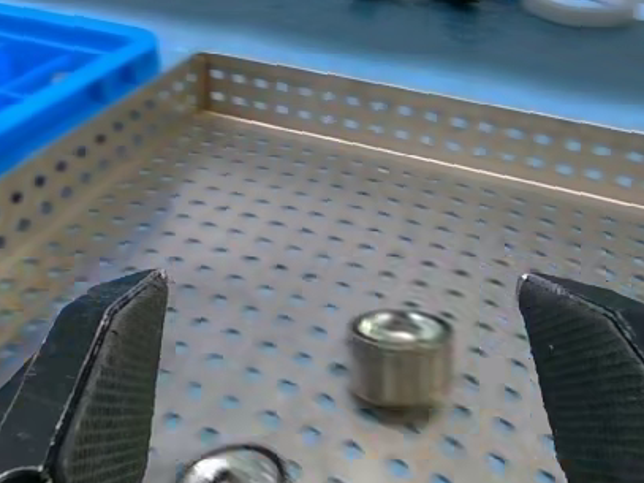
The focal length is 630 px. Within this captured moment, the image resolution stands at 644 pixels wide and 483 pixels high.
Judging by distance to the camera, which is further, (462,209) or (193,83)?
(193,83)

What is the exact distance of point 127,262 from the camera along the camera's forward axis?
268 millimetres

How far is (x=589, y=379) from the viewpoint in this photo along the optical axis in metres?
0.09

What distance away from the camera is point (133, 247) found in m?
0.28

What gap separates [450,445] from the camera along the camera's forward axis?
20.5cm

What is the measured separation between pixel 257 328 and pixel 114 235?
0.09 metres

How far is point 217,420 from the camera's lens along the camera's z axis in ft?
0.68

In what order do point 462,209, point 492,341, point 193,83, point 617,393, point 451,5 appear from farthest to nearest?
1. point 451,5
2. point 193,83
3. point 462,209
4. point 492,341
5. point 617,393

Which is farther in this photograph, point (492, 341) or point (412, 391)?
point (492, 341)

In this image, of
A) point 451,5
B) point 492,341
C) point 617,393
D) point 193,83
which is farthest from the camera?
point 451,5

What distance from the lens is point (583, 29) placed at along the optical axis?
1.760 feet

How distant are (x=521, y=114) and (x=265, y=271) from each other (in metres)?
0.16

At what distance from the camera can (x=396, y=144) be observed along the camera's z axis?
357mm

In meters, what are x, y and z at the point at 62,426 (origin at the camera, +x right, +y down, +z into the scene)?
(-0.026, 0.019, 0.060)

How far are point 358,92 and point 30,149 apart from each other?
17.8cm

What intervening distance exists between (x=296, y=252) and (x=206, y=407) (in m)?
0.09

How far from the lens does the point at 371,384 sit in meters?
0.21

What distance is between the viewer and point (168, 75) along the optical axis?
0.35m

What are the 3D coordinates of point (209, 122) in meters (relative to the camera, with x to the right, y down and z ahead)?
(-0.070, -0.073, 0.378)

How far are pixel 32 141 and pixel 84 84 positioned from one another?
0.132 ft

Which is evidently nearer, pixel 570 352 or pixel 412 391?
pixel 570 352

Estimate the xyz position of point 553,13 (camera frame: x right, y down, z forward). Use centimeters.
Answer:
(19.9, -19.7, 55.1)
